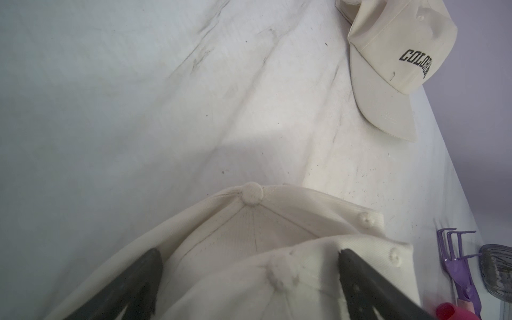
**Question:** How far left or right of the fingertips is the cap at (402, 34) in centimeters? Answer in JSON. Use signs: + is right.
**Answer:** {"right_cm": 20.0}

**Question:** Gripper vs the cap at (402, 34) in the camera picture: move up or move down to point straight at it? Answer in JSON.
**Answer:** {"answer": "up"}

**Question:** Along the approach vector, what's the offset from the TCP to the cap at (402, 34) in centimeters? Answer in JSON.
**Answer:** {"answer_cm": 21.9}

